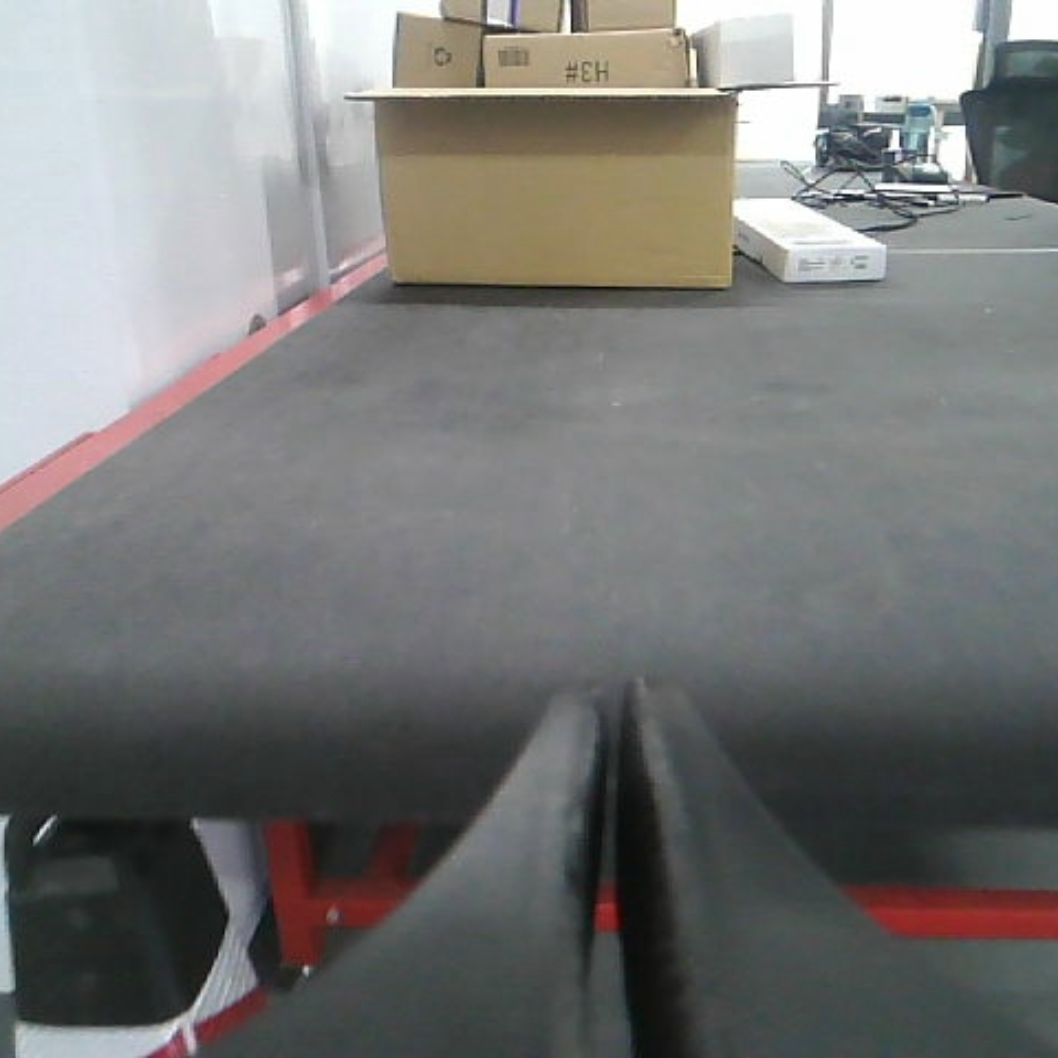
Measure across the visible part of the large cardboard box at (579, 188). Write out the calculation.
Real size ≈ 44.3 cm
Opposite edges: (382, 188), (732, 188)
Size in the image = 732 - 382 = 350 px
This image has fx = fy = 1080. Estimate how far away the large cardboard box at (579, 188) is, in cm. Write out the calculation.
Distance from the camera = focal length · real size / size in the image = 1080 · 44.3 / 350 = 136.7 cm
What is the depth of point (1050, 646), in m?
0.534
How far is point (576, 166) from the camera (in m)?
1.359
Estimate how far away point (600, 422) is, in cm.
86.6
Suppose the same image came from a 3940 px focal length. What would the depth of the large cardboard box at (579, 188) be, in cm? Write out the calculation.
Distance from the camera = focal length · real size / size in the image = 3940 · 44.3 / 350 = 498.7 cm
